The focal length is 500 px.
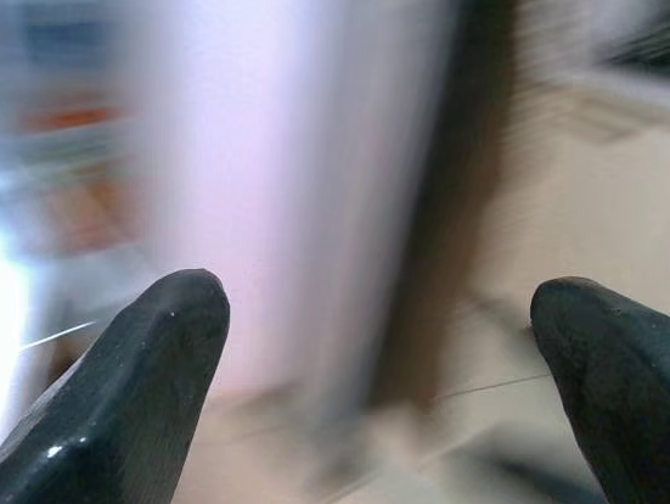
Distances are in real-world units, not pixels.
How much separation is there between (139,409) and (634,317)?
7.2cm

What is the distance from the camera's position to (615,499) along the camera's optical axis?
75 mm

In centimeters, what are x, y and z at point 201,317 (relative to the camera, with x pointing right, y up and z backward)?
(-2.3, -1.1, -8.6)

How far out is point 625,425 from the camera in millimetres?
70

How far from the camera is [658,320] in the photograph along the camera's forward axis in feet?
0.240

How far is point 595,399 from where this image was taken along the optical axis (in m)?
0.078

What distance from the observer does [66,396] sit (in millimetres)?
61

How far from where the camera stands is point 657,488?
0.210 feet

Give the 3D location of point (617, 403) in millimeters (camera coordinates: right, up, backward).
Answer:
(41, -22, -72)

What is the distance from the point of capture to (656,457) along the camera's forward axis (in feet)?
0.207

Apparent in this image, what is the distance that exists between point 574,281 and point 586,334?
1.7cm

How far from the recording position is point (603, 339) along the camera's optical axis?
76mm

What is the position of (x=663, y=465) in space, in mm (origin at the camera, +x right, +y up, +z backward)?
(41, -27, -62)

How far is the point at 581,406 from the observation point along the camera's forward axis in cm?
8.3
